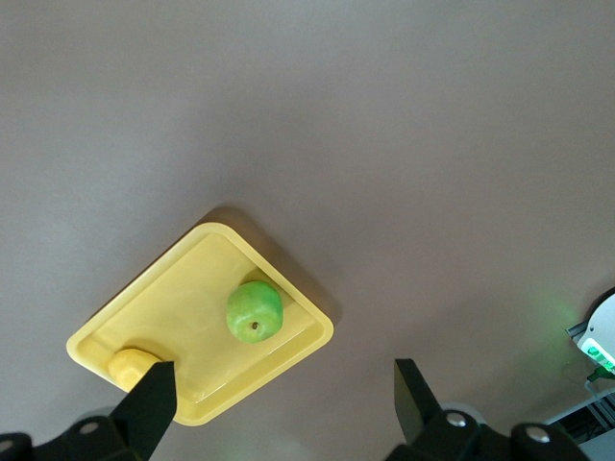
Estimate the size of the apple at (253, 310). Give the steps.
Actual span ≈ 7.9 cm
Endpoints: (244, 283), (263, 339)
Span in the image = √((263 - 244)² + (339 - 283)²) = 59 px
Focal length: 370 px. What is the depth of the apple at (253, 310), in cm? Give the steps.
Distance = focal length · actual span / span in the image = 370 · 7.9 / 59 = 49.5 cm
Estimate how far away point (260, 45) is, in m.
0.40
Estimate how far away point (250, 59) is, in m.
0.41
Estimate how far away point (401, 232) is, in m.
0.52
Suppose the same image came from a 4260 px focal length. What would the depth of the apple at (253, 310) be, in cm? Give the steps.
Distance = focal length · actual span / span in the image = 4260 · 7.9 / 59 = 570.4 cm
